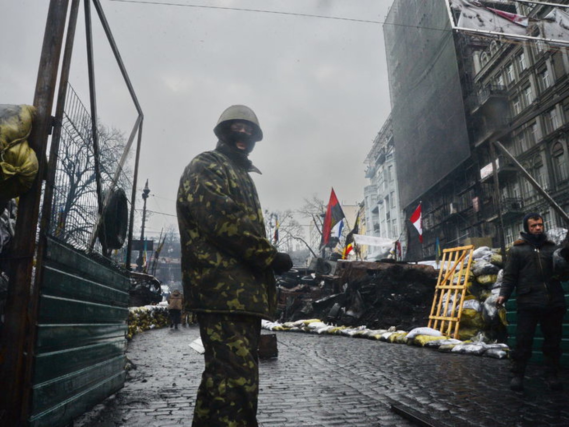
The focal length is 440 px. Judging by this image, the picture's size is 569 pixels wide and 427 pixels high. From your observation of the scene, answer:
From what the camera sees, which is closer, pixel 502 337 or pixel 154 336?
pixel 502 337

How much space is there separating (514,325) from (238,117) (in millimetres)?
5846

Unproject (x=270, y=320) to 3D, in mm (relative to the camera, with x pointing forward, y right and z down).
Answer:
(2430, -77, 595)

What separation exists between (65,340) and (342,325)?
12281 millimetres

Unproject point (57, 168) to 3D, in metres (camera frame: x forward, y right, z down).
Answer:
(2.97, -1.55, -0.31)

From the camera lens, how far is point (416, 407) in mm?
3820

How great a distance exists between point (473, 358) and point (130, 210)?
18.9ft

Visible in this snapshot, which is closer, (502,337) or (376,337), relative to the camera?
(502,337)

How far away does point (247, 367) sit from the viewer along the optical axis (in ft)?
7.18

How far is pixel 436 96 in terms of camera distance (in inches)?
1406

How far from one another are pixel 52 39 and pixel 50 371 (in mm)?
2227

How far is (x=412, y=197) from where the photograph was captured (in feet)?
138

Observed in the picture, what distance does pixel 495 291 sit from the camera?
9.02m

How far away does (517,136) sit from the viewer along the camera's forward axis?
102ft

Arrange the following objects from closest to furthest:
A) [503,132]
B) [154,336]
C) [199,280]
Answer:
[199,280]
[503,132]
[154,336]

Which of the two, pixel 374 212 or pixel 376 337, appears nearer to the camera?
pixel 376 337

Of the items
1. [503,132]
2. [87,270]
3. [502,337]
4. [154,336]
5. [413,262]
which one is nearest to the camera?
[87,270]

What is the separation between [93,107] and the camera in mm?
4043

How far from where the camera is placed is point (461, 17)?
12.2 meters

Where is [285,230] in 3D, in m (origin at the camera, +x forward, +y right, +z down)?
(56.22, 0.08, 2.20)

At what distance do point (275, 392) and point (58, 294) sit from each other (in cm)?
265

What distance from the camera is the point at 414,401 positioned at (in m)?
4.09

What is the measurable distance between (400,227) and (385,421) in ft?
178
